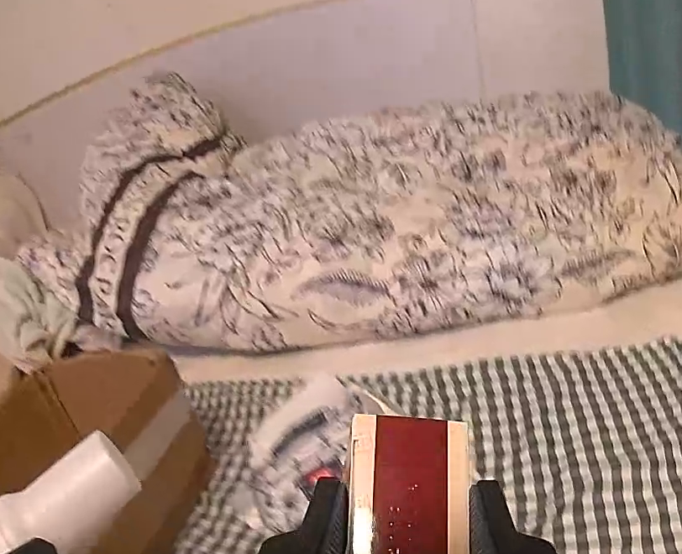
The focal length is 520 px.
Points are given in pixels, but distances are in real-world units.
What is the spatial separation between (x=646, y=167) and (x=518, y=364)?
42.4cm

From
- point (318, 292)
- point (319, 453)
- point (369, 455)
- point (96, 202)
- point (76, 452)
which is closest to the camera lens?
point (369, 455)

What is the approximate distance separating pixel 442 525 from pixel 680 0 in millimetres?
1489

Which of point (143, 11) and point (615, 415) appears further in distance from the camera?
point (143, 11)

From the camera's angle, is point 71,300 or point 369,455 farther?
point 71,300

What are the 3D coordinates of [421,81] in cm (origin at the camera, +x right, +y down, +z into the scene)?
(19.5, -51.9, 128.9)

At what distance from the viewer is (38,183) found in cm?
175.7

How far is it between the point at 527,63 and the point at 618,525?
1167mm

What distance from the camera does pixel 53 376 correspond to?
1.840 feet

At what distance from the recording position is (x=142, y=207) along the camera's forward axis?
813 millimetres

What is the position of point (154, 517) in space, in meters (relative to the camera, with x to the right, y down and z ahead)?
(-0.173, 0.206, 0.406)

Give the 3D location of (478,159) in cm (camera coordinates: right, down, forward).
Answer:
(23.2, -21.0, 86.6)

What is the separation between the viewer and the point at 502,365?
57.9cm

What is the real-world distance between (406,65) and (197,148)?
0.588 meters

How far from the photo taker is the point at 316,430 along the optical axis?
0.405 m

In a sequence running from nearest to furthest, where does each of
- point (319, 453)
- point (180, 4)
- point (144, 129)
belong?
point (319, 453), point (144, 129), point (180, 4)

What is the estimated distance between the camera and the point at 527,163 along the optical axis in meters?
0.782

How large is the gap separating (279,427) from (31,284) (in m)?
0.791

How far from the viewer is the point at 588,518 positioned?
1.174 ft

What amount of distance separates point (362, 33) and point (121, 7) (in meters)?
0.807

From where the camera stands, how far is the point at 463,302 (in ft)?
2.229

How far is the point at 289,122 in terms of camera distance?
1425 mm

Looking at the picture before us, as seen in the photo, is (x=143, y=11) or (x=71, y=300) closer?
(x=71, y=300)
